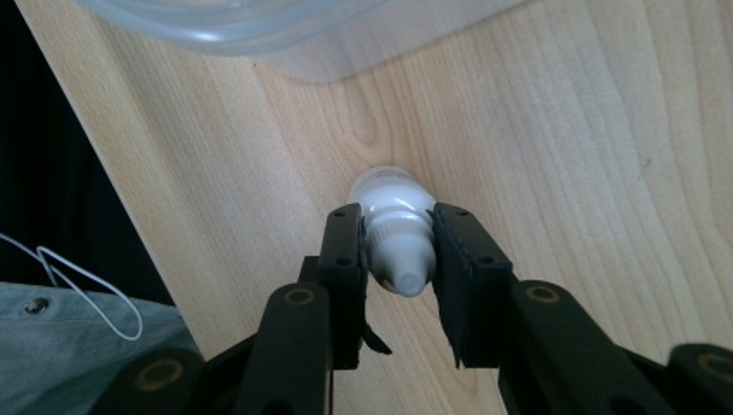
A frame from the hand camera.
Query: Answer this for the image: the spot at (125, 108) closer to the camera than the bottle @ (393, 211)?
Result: No.
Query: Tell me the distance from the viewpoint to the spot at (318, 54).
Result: Roughly 0.152 meters.
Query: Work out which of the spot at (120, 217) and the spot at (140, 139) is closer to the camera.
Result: The spot at (140, 139).
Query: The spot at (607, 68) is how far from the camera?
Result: Roughly 0.149 meters.
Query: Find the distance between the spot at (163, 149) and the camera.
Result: Roughly 0.164 meters.
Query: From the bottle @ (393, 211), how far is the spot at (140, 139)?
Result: Roughly 0.125 meters.
